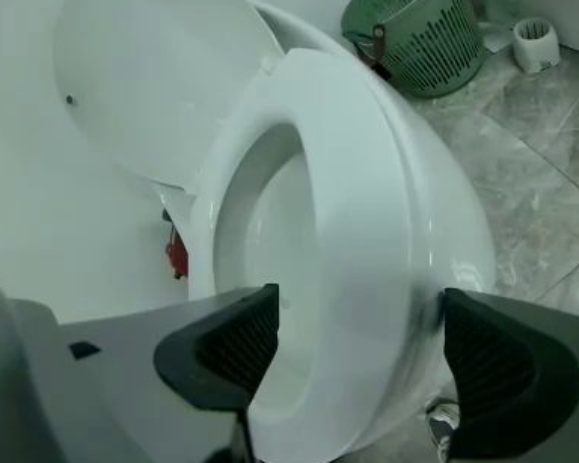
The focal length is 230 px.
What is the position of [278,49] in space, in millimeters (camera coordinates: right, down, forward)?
(-31, -248, 260)

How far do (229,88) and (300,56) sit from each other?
14.9cm

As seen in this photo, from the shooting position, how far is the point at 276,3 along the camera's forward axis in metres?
0.451

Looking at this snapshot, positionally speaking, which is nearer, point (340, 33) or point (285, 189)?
point (285, 189)

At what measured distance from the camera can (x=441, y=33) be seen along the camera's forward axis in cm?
28.7

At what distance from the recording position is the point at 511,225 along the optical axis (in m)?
0.312

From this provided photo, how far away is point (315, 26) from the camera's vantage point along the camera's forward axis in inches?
19.84

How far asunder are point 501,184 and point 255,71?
521mm

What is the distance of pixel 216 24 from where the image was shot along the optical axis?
0.251 m

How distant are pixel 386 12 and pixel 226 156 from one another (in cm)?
69.5

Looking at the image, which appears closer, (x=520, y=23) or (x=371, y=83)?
(x=371, y=83)

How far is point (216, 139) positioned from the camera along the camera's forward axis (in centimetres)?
37.7

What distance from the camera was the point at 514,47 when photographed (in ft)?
0.803

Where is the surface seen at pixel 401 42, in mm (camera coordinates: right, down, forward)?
(218, -396, 333)

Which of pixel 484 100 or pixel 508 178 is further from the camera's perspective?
pixel 484 100

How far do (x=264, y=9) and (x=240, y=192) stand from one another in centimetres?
27.8

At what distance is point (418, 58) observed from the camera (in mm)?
363
